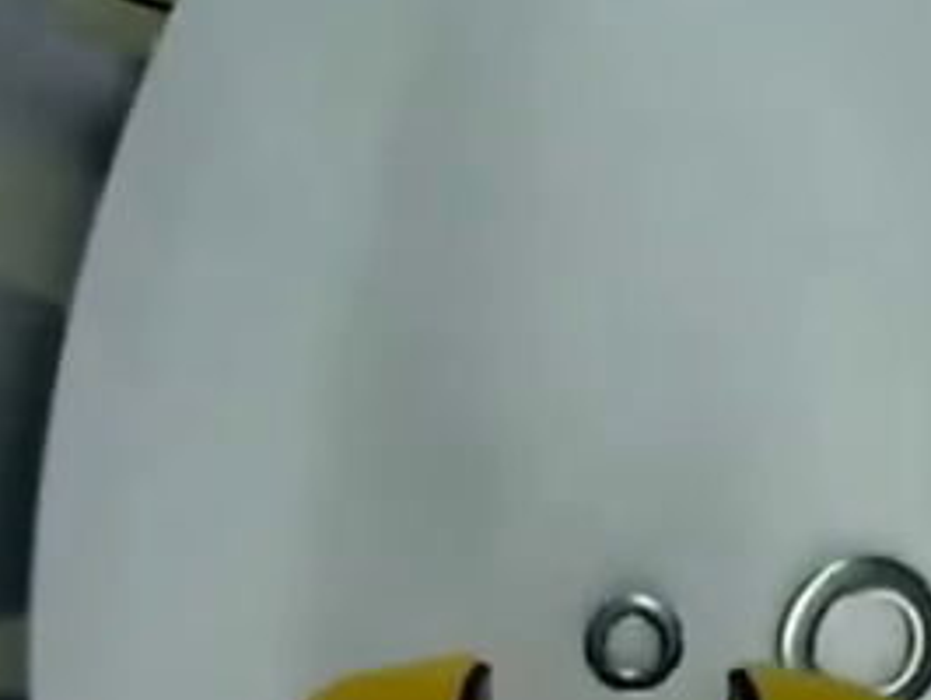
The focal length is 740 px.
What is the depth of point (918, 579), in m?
0.13
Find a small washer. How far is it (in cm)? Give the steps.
Position in the image: (638, 635)
Edges: (582, 642), (684, 642)
Size in pixels = 684 - 582 = 102 px
Physical size ≈ 2.0 cm
Depth = focal length × physical size / size in pixels = 740 × 2.0 / 102 = 14.5 cm
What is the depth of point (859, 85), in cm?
17.4
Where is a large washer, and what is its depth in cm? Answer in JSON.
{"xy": [866, 621], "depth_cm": 13.3}
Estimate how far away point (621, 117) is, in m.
0.17
